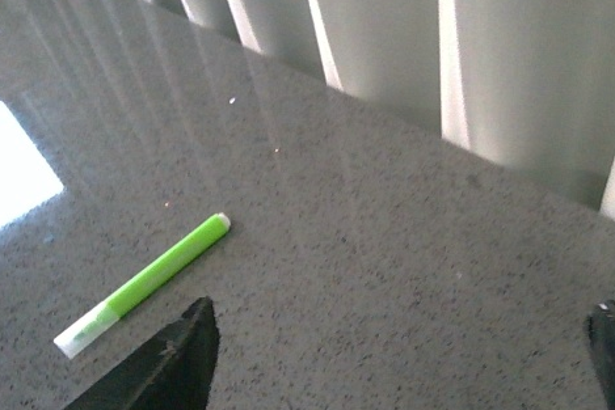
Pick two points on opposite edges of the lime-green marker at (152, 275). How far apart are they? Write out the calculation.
Physical size ≈ 13.2 cm
Endpoints: (61, 349), (225, 216)
Size in pixels = √((225 − 61)² + (349 − 216)²) = 211 px
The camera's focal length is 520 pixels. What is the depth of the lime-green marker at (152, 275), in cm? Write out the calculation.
Distance from the camera = focal length × physical size ÷ size in pixels = 520 × 13.2 ÷ 211 = 32.5 cm
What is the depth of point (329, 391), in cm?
27.9
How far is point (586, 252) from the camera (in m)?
0.321
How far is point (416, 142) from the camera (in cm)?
42.5
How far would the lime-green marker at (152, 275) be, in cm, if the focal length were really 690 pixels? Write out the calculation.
Distance from the camera = focal length × physical size ÷ size in pixels = 690 × 13.2 ÷ 211 = 43.2 cm
